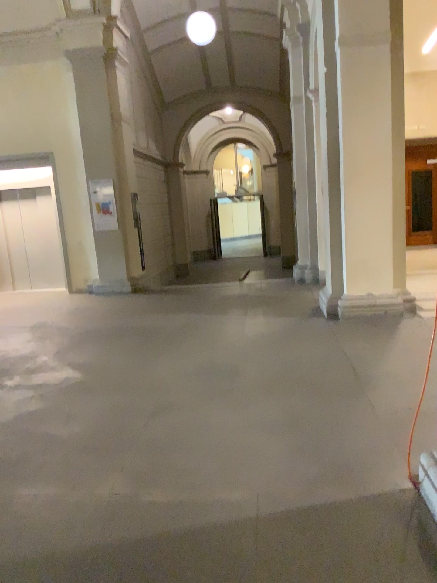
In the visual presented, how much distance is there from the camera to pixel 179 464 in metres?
2.81

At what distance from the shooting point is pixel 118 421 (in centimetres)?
346

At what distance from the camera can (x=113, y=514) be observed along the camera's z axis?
2.40 metres

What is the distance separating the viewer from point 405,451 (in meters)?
2.52

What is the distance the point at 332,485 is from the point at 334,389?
1.29m

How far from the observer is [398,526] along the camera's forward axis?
215cm

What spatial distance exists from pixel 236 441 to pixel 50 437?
4.21ft

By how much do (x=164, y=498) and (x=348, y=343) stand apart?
2851mm

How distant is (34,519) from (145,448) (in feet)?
2.59

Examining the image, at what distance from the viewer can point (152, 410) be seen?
3617 mm

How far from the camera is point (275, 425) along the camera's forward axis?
321 centimetres

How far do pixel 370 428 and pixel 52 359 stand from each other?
3287 mm

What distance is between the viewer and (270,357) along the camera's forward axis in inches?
182

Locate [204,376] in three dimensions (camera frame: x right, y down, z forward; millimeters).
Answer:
(-112, 802, 4277)

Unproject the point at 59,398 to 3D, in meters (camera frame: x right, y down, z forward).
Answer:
(-1.30, 0.93, 3.96)

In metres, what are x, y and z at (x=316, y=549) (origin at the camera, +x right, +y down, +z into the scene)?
(0.42, 1.12, 2.06)

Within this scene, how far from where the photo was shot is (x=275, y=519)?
2268mm
